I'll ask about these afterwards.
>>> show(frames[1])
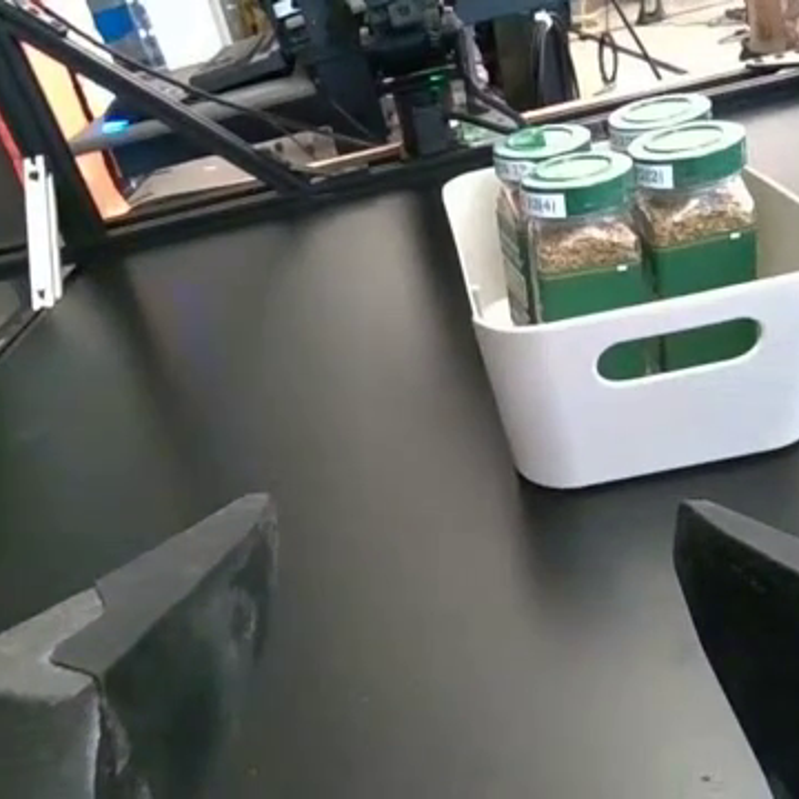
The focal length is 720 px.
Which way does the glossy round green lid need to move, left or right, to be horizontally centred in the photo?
left
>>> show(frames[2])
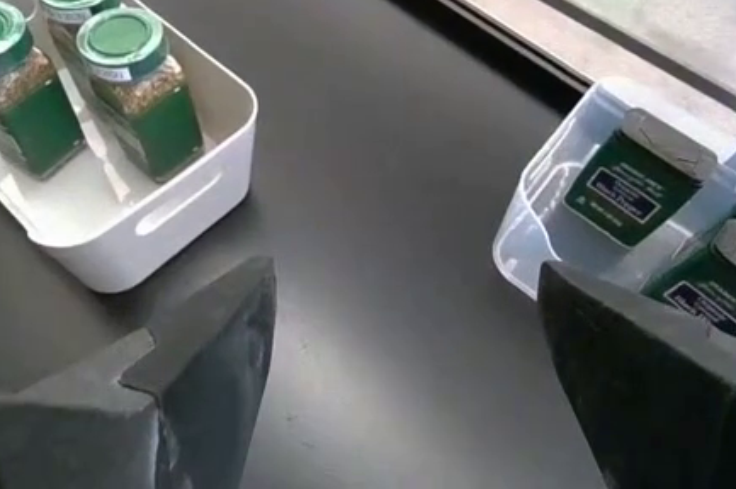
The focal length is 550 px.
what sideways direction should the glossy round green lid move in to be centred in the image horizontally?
right
